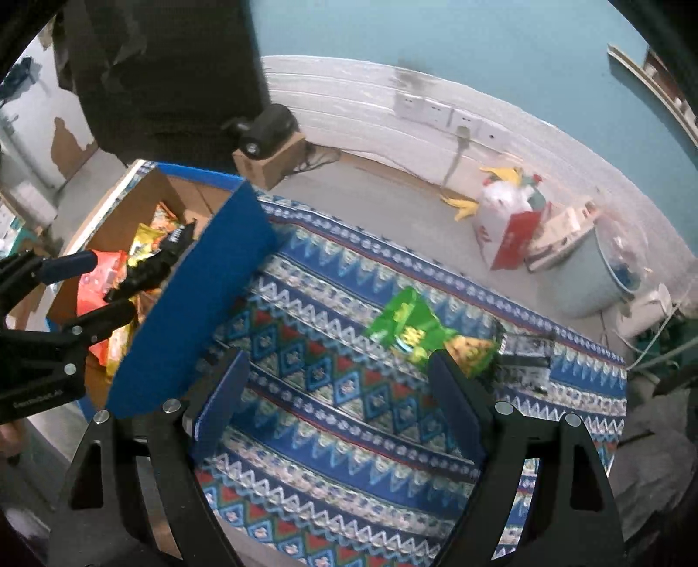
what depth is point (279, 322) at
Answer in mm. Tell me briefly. Maybe 303 mm.
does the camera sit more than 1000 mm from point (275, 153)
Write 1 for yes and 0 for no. 0
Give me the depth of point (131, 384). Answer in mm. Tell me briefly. Approximately 184 mm.
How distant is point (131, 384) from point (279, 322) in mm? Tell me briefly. About 180 mm, straight-line.
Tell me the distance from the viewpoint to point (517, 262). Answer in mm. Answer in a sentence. The camera is 678 mm from point (517, 262).
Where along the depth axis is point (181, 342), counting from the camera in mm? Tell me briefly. About 240 mm.
